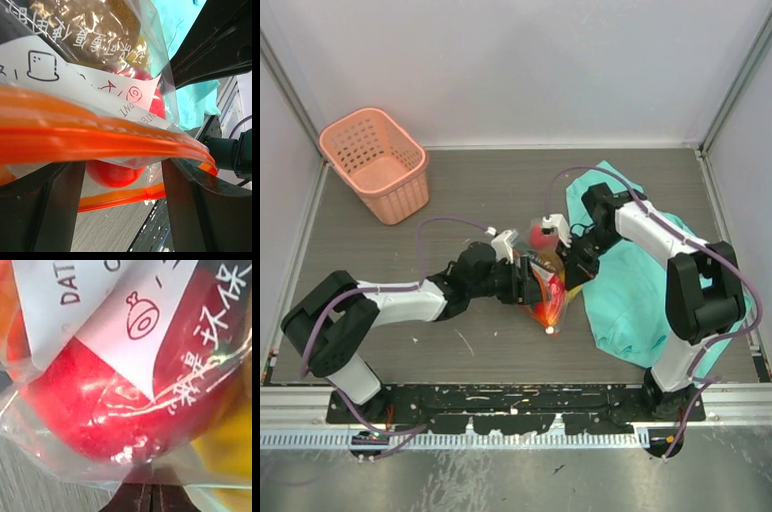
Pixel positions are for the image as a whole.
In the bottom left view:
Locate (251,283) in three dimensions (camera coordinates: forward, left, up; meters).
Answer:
(0.096, -0.026, 0.021)

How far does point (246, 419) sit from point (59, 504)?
19.9 cm

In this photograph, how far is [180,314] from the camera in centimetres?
10.0

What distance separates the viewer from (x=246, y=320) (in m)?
0.097

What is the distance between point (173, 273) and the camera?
0.099 metres

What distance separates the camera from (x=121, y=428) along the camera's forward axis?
109 mm

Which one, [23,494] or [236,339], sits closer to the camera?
[236,339]

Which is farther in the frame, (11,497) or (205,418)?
(11,497)

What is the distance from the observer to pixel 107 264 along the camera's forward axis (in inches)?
3.94

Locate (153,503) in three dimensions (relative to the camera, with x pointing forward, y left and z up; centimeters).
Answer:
(10.9, -0.7, -2.8)

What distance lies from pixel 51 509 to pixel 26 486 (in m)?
0.021

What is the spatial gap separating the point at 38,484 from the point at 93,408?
188 millimetres

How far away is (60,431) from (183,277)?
0.155 ft

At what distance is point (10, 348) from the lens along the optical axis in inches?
4.24

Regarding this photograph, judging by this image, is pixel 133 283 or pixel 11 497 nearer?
pixel 133 283

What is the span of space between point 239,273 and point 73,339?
0.131 ft

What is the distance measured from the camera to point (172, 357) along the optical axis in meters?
0.102

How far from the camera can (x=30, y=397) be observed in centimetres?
11.5

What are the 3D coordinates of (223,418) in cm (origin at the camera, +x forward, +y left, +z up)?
(10.4, -2.2, -0.7)

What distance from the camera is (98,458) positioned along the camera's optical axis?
11.5cm
